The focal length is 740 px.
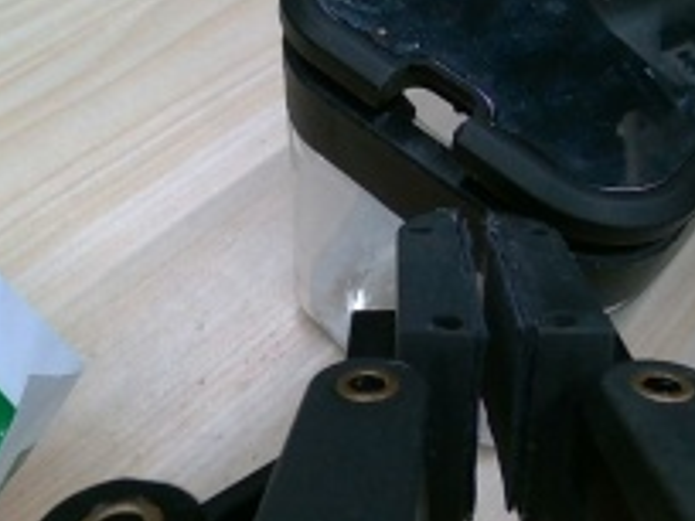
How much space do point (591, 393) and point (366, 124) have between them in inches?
2.23

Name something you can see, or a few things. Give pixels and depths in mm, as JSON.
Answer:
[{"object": "lid", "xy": [543, 28], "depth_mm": 117}]

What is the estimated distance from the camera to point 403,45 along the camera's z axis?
113 millimetres

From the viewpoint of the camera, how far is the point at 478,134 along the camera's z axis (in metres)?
0.101

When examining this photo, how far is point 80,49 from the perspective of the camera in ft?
0.783

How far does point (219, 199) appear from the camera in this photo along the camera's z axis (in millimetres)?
207

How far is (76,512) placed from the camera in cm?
6.4

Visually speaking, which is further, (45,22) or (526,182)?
(45,22)

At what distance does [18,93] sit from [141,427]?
11.4 cm

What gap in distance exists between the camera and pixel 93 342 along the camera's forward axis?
0.183 meters

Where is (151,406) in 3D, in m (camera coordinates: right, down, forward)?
(-0.044, 0.034, 0.174)

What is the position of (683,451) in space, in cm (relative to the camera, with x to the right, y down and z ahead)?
(2.9, 1.6, 6.0)

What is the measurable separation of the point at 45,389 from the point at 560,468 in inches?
2.67

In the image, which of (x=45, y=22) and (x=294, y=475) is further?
(x=45, y=22)

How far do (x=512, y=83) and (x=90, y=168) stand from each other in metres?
0.140

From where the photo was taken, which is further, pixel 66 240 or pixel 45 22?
pixel 45 22

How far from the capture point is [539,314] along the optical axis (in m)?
0.077

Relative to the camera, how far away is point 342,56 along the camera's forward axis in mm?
112
